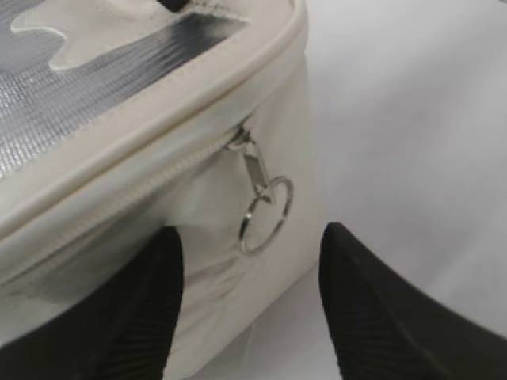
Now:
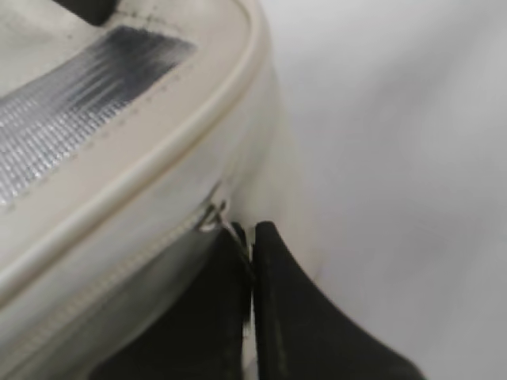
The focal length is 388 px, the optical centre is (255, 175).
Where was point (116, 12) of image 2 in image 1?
[190, 2]
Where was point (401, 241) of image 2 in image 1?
[392, 226]
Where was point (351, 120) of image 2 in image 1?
[356, 126]
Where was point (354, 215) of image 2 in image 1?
[353, 203]
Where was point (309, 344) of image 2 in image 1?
on the gripper
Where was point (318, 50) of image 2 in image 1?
[332, 66]
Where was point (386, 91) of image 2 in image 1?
[388, 104]
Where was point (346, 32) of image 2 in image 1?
[357, 54]
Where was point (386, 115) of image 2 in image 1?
[386, 123]
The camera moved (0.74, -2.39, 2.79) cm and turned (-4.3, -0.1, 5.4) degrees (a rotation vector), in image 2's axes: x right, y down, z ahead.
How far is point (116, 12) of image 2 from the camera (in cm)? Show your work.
Match in image 1: (190, 2)
Lens distortion: small
Corrected for the turn = (190, 2) rotated by (4.3, 0.1, -5.4) degrees = (170, -27)
Shift in x = 170 - 116 = 54 px
Pixels from centre = 170 - 255 = -85 px
Depth = (focal length · move right - pixels from centre · move ahead) / shift = (388 · 0.74 - (-85) · 2.79) / 54 = (287.12 - (-237.15)) / 54 = 524.27 / 54 = 9.7 cm
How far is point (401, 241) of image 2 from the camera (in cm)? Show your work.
Match in image 1: (392, 226)
Lens distortion: small
Corrected for the turn = (392, 226) rotated by (4.3, 0.1, -5.4) degrees = (395, 184)
Shift in y = 184 - 241 = -57 px
Pixels from centre = 184 - 175 = 9 px
Depth = (focal length · move down - pixels from centre · move ahead) / shift = (388 · (-2.39) - 9 · 2.79) / (-57) = (-927.32 - 25.11) / (-57) = -952.43 / (-57) = 16.7 cm
